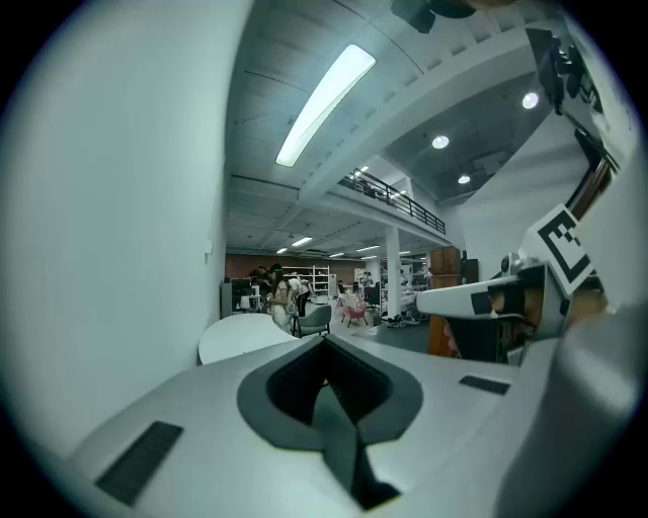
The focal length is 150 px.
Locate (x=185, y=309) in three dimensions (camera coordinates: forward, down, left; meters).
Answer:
(0.539, 0.219, 0.617)

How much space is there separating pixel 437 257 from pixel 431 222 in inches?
247.86

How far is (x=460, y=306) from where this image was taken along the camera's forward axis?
0.094m

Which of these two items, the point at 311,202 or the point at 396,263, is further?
the point at 396,263

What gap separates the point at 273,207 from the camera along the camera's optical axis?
10.130ft

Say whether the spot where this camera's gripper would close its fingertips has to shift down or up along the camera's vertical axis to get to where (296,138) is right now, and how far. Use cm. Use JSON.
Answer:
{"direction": "up", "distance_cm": 104.6}

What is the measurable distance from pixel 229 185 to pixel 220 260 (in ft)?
3.572

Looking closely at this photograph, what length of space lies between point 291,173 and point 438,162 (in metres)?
5.753

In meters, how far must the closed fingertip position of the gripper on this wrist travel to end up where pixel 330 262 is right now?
5.976

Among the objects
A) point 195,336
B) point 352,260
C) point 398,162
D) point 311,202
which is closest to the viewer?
point 195,336

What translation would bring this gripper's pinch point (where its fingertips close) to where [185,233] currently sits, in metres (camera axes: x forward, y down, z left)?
(0.420, -0.174, 0.601)

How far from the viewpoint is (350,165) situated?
1532 millimetres

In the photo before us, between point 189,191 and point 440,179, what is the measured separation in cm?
802.0

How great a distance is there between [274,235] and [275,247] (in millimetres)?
977

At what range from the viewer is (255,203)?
9.353 feet

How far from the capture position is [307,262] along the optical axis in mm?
5973

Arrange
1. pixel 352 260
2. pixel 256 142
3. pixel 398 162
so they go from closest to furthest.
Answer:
pixel 256 142 → pixel 398 162 → pixel 352 260

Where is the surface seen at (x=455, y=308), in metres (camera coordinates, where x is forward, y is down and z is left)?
(0.098, 0.038, -0.107)

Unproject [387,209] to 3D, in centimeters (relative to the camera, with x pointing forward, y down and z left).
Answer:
(345.3, -124.1, -158.1)

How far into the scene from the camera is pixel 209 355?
56.9cm

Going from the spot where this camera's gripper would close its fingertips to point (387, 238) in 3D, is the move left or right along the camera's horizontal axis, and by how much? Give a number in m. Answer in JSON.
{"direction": "right", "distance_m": 1.690}

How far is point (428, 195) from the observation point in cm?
622.9

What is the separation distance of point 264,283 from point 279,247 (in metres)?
1.458

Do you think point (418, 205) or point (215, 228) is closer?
point (215, 228)

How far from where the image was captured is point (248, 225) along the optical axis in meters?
3.897

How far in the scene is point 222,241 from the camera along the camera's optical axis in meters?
1.991

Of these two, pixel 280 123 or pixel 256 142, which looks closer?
pixel 280 123
